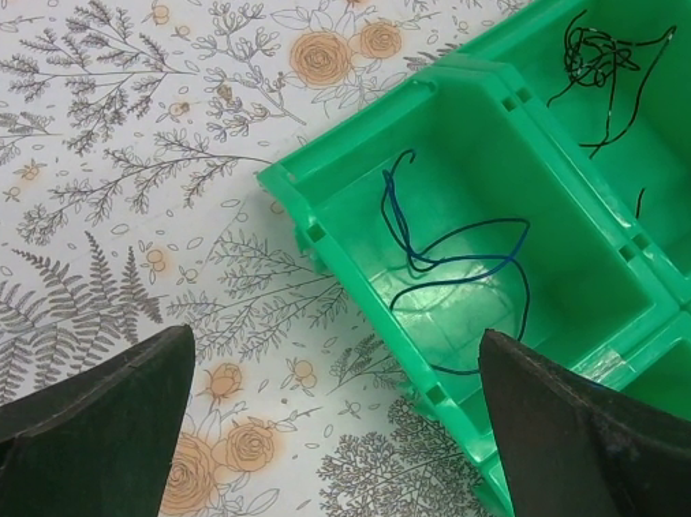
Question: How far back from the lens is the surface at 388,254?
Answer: About 31.8 cm from the camera.

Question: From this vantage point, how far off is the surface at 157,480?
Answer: 12.0 cm, roughly.

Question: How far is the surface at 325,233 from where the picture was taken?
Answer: About 24.3 cm.

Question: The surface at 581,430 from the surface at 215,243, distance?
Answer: About 26.2 cm apart.

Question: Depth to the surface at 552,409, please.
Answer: The camera is 9.9 cm from the surface at 552,409.

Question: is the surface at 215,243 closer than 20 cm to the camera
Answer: No.

